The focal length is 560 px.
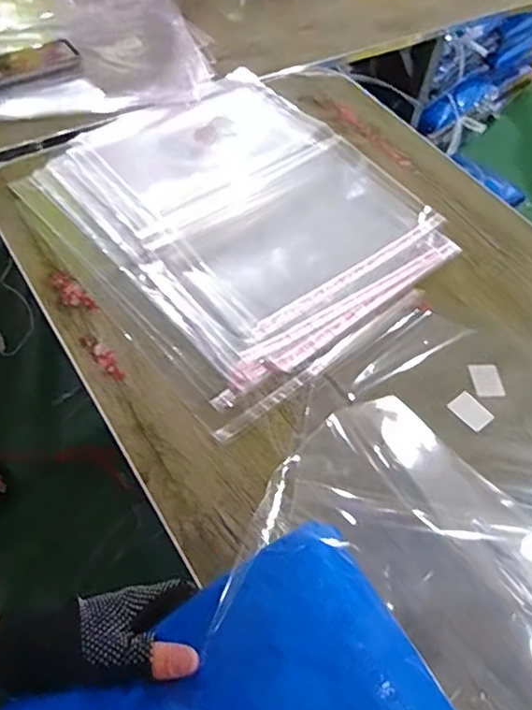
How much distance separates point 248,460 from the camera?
1.736 ft

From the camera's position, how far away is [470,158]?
1522 millimetres

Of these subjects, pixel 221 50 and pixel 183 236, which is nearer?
pixel 183 236

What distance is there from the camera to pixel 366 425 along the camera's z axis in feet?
1.721

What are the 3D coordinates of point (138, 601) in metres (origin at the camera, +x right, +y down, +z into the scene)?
(-0.089, 0.172, 0.387)

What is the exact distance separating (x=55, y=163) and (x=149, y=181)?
0.131m

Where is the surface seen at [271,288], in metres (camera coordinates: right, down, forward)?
(0.006, -0.076, 0.642)

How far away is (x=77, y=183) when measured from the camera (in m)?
0.720

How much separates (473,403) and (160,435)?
1.041 feet

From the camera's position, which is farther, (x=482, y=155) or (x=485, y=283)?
(x=482, y=155)

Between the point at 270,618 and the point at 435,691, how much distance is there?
106 mm

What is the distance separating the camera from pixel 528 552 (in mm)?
458

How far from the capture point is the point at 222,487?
0.514m

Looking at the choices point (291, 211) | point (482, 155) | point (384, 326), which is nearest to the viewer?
point (384, 326)

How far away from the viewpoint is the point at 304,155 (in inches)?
30.89

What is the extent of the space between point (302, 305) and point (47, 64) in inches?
23.57

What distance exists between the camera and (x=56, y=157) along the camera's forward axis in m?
0.743

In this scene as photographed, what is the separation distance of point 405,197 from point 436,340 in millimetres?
239

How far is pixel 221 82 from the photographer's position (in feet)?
2.898

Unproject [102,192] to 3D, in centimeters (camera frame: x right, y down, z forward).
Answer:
(-21.1, -20.9, 71.5)

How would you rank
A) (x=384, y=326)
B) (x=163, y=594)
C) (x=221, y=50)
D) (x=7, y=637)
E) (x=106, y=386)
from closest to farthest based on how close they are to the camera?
(x=163, y=594) → (x=106, y=386) → (x=384, y=326) → (x=7, y=637) → (x=221, y=50)

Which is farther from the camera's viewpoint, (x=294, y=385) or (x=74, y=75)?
(x=74, y=75)

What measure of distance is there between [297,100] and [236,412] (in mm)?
562
